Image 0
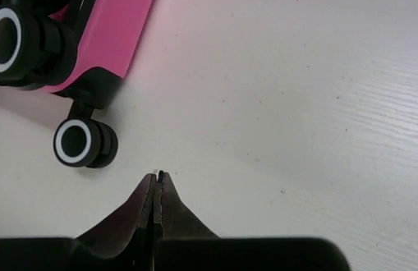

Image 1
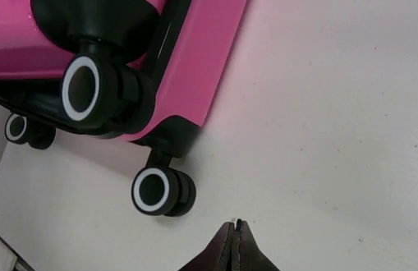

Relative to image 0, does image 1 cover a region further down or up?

up

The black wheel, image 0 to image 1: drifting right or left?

right

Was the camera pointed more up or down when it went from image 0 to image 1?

up

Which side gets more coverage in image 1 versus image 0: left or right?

left

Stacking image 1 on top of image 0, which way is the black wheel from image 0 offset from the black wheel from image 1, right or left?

left

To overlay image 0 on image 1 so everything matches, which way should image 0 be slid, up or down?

down

